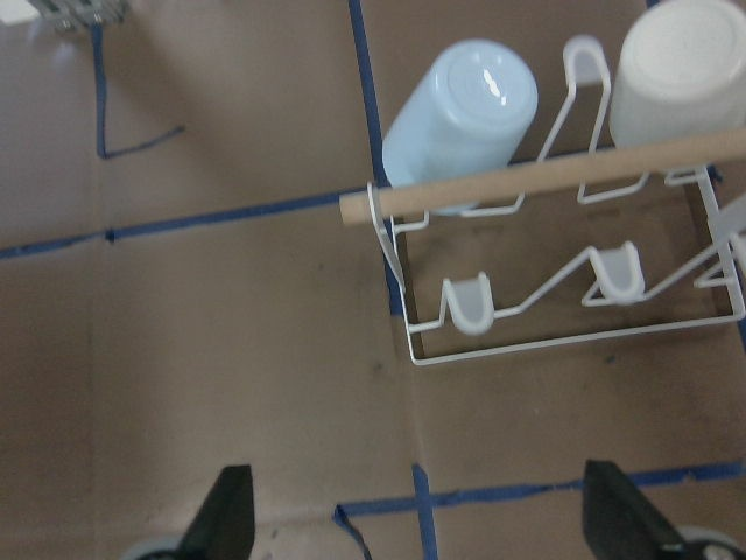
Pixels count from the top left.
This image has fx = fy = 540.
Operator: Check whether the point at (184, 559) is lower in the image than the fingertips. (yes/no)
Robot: Yes.
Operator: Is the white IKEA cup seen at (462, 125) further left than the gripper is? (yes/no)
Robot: No.
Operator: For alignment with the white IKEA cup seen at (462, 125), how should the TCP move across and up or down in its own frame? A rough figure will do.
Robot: 3 centimeters to the right and 12 centimeters up.
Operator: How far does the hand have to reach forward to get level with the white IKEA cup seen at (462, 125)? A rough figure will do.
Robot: Around 12 centimeters.
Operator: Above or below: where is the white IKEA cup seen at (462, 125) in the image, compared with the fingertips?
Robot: Above.
